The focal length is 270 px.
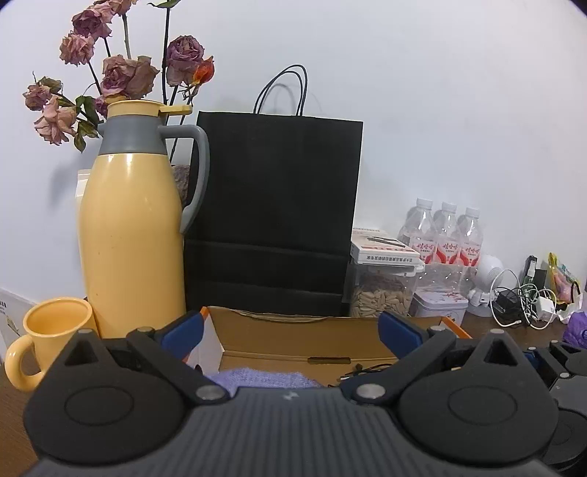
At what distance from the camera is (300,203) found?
1.298 feet

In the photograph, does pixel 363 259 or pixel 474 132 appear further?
pixel 474 132

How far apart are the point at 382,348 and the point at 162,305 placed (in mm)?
293

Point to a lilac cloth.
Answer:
[264,378]

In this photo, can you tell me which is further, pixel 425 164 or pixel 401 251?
pixel 425 164

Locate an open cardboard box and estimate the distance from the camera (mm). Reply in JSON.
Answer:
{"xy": [304, 332], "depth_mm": 330}

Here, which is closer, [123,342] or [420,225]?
[123,342]

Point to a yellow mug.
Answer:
(51, 337)

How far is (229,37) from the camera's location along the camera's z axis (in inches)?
16.65

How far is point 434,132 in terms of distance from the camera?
0.476 m

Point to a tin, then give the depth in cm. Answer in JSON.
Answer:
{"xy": [438, 306], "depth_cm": 41.0}

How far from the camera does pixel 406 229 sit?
1.665 feet

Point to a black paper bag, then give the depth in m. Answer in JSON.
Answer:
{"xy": [275, 205], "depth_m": 0.398}

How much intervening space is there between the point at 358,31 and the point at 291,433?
2.043 feet

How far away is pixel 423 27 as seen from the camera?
0.414 meters

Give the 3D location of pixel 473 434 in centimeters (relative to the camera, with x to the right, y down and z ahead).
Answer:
(3.8, 3.9, 3.7)

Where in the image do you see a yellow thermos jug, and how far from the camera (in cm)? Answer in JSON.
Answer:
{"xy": [132, 228], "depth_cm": 25.5}

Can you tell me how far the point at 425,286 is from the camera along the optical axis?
48.8 centimetres

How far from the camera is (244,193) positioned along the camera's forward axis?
396 millimetres

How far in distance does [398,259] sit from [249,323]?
22.2 centimetres

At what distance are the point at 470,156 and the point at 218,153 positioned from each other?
514 mm

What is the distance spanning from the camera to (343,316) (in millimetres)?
440

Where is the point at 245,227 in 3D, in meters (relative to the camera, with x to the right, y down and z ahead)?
(-0.068, -0.026, 0.405)
